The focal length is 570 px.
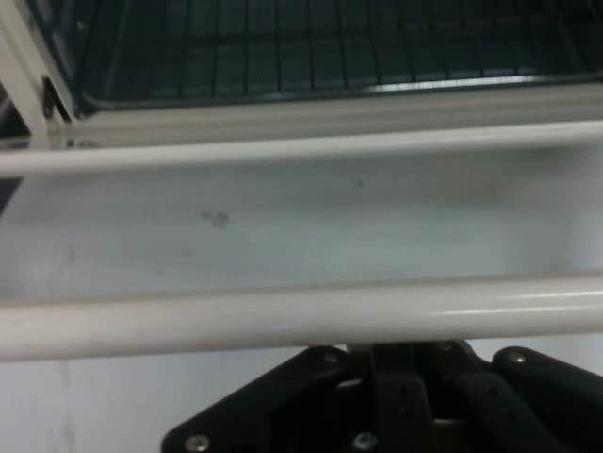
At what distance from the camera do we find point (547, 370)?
0.127 m

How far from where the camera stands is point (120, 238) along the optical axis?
1.241 feet

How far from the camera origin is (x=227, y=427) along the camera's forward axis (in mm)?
104

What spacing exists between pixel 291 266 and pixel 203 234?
6.4 centimetres

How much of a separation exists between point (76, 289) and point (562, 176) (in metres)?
0.325

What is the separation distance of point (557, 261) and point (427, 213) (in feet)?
0.272

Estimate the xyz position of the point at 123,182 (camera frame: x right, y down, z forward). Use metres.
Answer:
(-0.126, -0.031, 0.405)

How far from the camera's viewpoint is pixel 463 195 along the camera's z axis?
0.383 metres

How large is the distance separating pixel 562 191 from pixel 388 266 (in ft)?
0.428

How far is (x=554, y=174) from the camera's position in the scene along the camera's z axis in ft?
1.277

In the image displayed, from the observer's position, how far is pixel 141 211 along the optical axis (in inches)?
15.31

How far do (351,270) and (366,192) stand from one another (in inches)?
2.42

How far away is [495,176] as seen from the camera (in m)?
0.390

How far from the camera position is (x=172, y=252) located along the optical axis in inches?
14.57

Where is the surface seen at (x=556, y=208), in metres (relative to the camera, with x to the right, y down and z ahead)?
(0.165, -0.012, 0.373)

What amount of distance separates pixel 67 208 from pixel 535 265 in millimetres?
309

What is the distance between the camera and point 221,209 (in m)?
0.386

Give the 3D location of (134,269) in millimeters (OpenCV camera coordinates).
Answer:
(-107, 28, 365)
